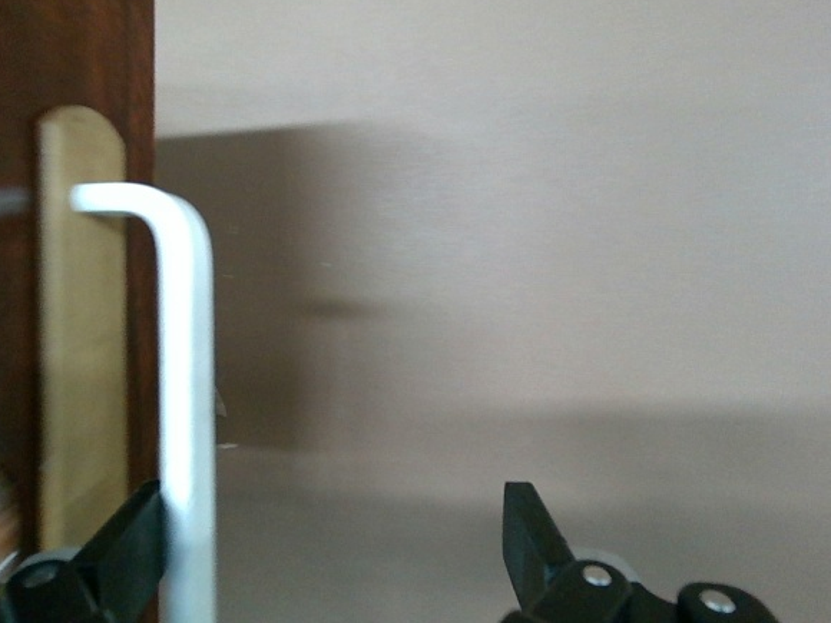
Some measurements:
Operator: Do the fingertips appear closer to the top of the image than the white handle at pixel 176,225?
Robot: No.
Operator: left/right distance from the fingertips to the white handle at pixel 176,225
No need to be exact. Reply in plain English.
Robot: About 4 centimetres to the left, I think.
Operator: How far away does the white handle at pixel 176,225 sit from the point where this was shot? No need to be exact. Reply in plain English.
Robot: Looks like 14 centimetres.
